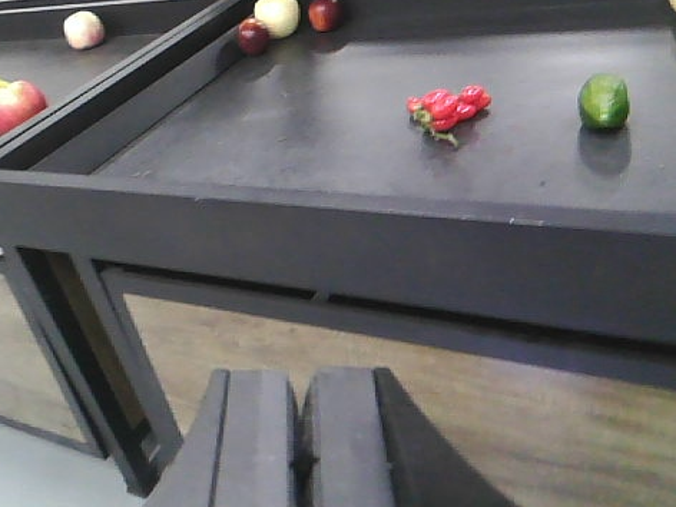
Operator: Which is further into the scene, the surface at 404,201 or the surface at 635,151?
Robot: the surface at 635,151
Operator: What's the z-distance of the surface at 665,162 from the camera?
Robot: about 0.71 m
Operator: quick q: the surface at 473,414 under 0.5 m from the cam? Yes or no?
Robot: no
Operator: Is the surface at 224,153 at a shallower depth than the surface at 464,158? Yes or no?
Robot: no
